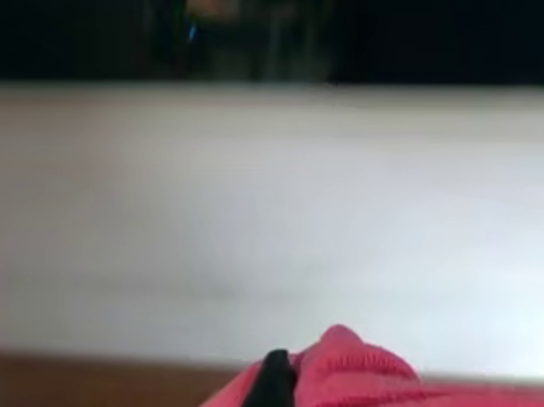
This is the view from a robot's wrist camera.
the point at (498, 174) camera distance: 25.4 inches.
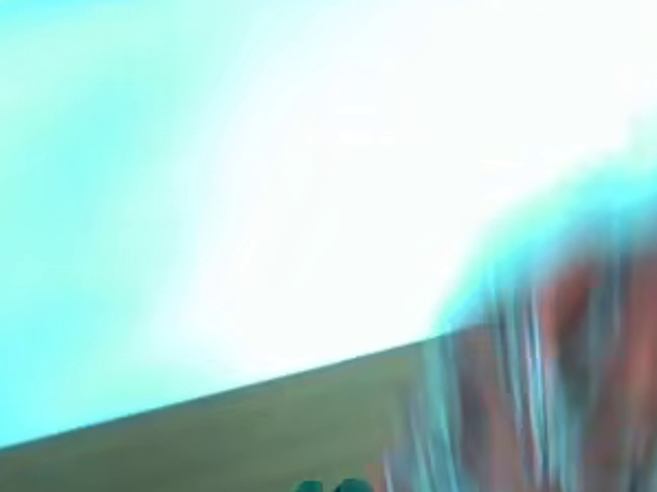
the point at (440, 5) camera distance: 19.3 inches.
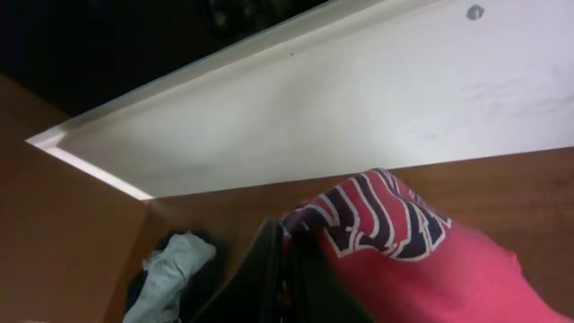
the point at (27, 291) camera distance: 29.9 inches.
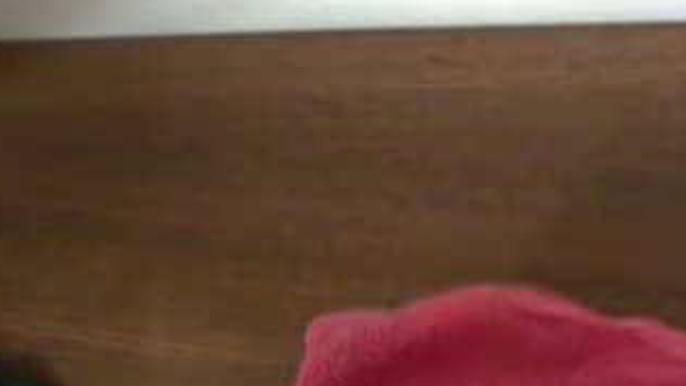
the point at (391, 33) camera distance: 12.2 inches.
